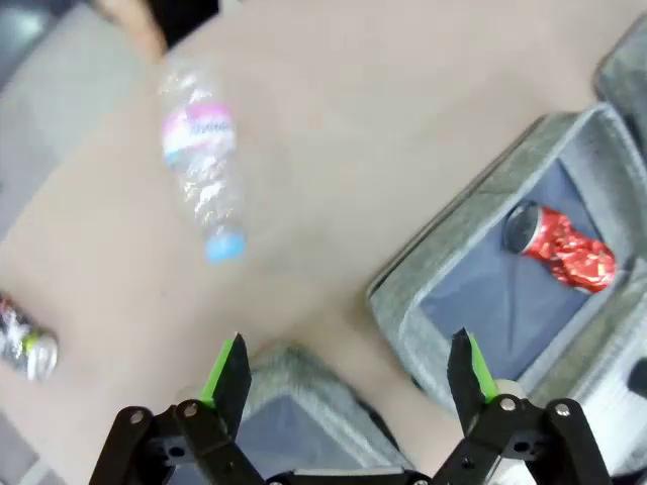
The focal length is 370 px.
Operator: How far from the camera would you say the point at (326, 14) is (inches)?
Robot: 11.7 in
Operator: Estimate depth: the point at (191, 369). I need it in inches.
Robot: 12.4 in
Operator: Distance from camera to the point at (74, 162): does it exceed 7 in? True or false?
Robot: True
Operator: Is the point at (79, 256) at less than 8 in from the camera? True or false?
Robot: False
